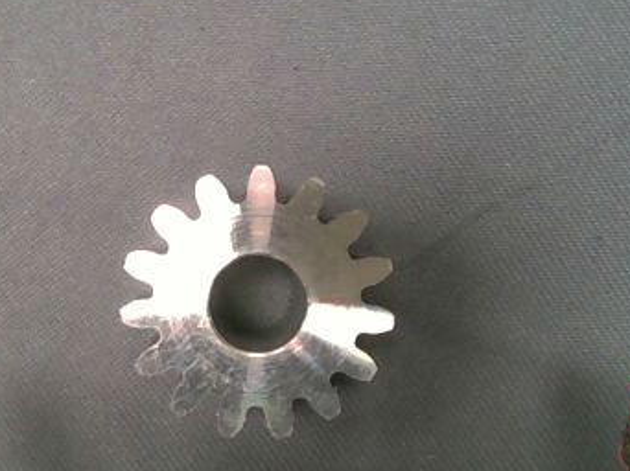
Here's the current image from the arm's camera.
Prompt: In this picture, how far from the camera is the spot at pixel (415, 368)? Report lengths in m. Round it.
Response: ~0.13 meters.

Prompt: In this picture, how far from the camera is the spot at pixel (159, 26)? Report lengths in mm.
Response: ~125 millimeters.

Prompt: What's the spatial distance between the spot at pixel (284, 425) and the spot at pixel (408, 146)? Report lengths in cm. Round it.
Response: ~5 centimeters.

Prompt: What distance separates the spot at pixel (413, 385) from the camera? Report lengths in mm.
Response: ~133 millimeters.

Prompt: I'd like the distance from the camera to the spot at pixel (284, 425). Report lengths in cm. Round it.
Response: ~11 centimeters.

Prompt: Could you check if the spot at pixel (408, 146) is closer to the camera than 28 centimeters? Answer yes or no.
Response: Yes.

